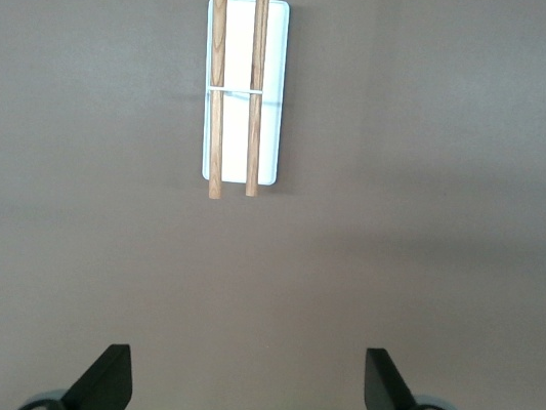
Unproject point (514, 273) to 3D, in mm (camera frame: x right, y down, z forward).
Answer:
(357, 101, 578)

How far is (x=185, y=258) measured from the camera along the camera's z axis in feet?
1.974

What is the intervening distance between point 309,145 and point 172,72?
212 millimetres

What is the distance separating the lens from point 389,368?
0.132 m

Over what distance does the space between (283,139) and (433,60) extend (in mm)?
223

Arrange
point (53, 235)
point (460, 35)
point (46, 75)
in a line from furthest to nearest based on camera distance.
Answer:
point (53, 235)
point (46, 75)
point (460, 35)

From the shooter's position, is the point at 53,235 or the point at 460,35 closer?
the point at 460,35

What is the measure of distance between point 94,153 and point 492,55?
1.836ft

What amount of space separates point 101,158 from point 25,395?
44.4 centimetres

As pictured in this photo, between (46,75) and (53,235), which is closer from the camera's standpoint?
(46,75)

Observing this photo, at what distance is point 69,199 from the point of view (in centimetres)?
59.1

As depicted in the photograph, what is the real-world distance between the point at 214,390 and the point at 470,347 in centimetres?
41.6

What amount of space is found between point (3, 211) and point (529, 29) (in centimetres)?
77.9

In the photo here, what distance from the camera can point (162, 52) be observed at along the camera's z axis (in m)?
0.543

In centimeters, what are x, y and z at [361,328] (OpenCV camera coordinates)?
(13.7, 19.2, 60.9)

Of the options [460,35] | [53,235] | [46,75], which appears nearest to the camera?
[460,35]

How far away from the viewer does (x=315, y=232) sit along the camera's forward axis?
0.583 meters

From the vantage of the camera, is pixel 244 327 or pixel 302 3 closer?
pixel 302 3

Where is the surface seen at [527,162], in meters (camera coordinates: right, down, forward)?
(0.350, -0.059, 0.546)

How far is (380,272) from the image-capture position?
23.21 inches

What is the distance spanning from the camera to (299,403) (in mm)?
643

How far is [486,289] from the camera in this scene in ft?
1.921

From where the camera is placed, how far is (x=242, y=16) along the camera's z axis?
20.66 inches
